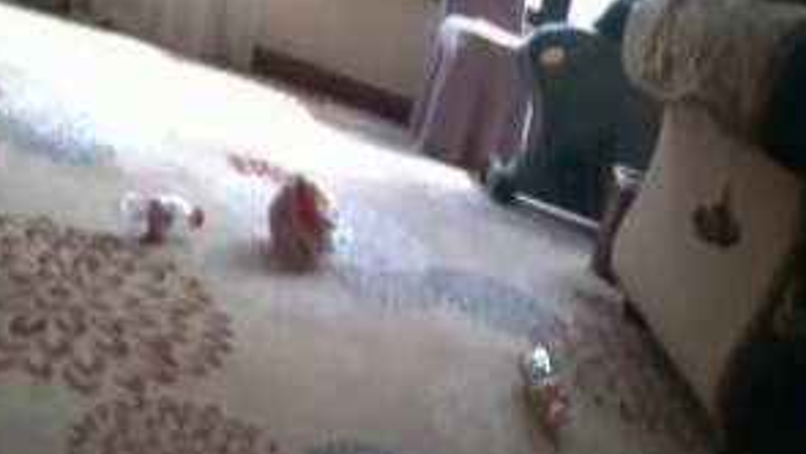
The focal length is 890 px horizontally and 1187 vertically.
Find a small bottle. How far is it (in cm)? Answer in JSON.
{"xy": [157, 217], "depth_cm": 175.7}
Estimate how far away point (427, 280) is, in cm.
212.3
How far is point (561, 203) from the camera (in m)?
3.377
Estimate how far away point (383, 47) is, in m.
4.048
